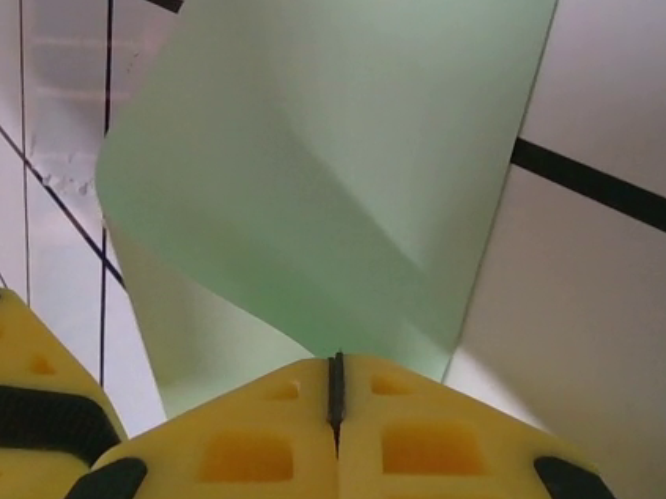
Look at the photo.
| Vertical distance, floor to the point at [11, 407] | 5.9 centimeters |
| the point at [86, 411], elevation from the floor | 4.9 centimeters |
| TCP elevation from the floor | 2.2 centimeters |
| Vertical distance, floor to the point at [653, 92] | 0.0 centimeters |
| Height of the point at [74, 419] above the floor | 5.1 centimeters |
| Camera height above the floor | 7.8 centimeters |
